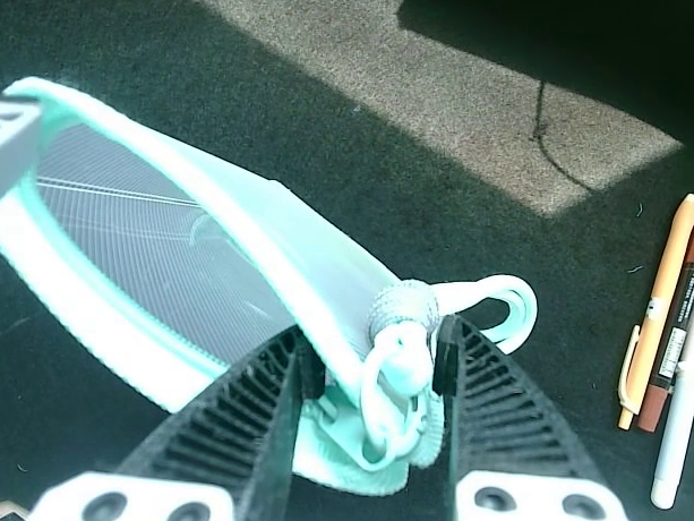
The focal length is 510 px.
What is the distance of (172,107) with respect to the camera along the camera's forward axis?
33.0 centimetres

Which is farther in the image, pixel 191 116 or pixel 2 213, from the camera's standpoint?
pixel 191 116

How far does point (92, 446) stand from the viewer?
312 mm

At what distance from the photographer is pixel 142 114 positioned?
33.1 cm

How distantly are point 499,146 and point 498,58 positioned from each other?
0.056 meters

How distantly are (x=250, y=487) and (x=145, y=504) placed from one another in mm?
17

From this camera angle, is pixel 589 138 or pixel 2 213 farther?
pixel 589 138

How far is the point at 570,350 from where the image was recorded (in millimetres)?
295

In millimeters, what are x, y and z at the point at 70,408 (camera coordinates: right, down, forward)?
(-167, 89, 315)

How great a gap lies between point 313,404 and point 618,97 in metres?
0.285

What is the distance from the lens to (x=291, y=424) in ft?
0.382

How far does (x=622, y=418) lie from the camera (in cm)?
28.6

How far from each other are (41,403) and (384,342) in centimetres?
27.8

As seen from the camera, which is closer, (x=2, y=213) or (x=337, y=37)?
(x=2, y=213)

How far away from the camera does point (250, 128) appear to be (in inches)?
12.82

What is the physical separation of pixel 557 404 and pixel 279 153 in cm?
22.5

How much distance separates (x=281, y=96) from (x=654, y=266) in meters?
0.250

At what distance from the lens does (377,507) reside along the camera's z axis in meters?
0.295

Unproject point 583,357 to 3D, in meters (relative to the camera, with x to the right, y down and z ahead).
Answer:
(0.138, 0.056, 0.294)

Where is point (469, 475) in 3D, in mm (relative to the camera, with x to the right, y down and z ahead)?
(20, 34, 82)

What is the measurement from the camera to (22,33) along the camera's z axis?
0.340 meters
